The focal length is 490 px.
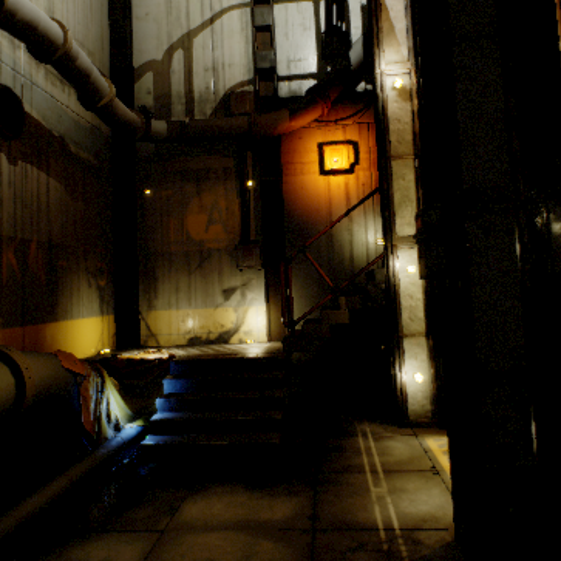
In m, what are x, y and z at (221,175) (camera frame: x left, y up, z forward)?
(1.35, 2.45, 11.22)

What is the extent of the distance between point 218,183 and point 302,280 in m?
2.94

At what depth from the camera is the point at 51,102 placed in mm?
8732

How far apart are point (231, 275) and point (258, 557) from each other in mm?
7166

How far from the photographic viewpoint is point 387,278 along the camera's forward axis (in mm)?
8699

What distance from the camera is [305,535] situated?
4889 mm

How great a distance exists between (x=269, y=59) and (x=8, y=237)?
6774mm

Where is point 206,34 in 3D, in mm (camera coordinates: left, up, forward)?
(1750, 5814, 11279)

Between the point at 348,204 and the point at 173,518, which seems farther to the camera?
the point at 348,204

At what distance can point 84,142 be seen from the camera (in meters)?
9.93

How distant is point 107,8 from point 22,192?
6025 millimetres

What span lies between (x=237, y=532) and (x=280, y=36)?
10.2 meters

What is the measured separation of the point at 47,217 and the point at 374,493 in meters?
6.79

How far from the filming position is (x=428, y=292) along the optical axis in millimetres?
8183

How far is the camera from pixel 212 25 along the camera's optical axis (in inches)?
444

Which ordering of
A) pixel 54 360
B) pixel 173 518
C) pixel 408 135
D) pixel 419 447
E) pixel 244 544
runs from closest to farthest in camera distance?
1. pixel 244 544
2. pixel 173 518
3. pixel 54 360
4. pixel 419 447
5. pixel 408 135

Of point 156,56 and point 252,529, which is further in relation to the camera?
point 156,56

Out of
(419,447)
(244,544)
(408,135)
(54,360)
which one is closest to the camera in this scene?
(244,544)

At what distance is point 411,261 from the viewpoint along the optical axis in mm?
8273

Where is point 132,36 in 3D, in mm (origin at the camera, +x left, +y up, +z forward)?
(3532, 5836, 11392)

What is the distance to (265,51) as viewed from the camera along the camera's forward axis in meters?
10.9

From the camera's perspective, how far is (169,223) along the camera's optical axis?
37.1 ft
